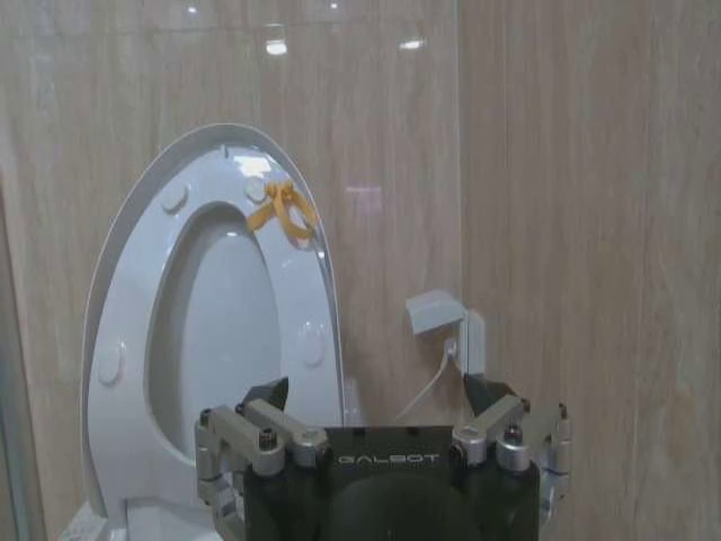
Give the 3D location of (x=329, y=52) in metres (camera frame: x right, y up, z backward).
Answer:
(-0.077, 0.384, -0.839)

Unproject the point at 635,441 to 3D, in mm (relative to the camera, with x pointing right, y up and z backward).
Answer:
(276, -126, -364)

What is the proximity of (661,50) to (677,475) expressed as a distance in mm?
285

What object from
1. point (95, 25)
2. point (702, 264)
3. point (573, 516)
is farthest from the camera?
point (95, 25)

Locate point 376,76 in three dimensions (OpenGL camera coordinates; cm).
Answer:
(3.3, 34.8, -85.1)

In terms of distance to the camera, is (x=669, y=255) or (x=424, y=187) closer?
(x=669, y=255)

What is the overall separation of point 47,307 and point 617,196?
112.3 cm

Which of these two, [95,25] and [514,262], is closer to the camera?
[514,262]

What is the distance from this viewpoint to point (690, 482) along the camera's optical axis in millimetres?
309

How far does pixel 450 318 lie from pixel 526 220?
0.819 ft

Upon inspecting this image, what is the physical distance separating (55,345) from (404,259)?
0.845 m

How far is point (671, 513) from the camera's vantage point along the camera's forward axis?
0.327 meters

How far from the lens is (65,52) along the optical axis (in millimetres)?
811

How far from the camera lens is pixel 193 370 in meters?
0.587

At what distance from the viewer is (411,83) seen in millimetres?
856

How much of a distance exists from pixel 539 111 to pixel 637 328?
0.273 m

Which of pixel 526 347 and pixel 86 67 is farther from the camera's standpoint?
pixel 86 67

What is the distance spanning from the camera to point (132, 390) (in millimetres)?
527

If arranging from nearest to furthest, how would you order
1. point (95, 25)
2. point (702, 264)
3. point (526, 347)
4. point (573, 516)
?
point (702, 264) → point (573, 516) → point (526, 347) → point (95, 25)

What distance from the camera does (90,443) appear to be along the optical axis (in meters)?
0.530

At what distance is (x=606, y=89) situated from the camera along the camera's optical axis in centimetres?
39.2

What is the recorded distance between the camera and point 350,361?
0.898m

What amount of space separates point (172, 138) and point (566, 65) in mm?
793
